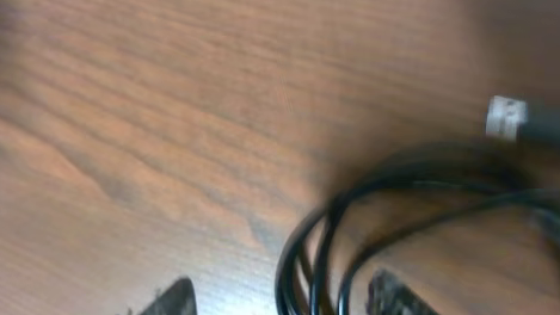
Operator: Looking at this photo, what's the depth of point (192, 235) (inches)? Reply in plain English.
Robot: The distance between the lens and point (192, 235) is 7.0 inches.
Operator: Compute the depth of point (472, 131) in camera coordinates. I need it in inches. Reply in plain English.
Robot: Point (472, 131) sits 6.5 inches from the camera.
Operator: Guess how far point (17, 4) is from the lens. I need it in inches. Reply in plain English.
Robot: In camera coordinates, point (17, 4) has a depth of 8.7 inches.
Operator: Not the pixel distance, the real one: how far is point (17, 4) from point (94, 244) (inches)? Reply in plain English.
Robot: The Euclidean distance from point (17, 4) to point (94, 244) measures 5.8 inches.
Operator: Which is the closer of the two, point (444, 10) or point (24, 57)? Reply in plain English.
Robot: Of the two, point (444, 10) and point (24, 57), the one nearest the camera is point (444, 10).
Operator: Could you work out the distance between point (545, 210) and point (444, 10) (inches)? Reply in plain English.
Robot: As the crow flies, point (545, 210) to point (444, 10) is 3.7 inches.
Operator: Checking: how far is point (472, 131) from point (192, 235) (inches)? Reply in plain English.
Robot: Taking depth into account, point (472, 131) and point (192, 235) are 5.2 inches apart.
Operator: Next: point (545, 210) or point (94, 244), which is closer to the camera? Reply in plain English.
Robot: Comparing point (545, 210) with point (94, 244), the nearer to the camera is point (545, 210).
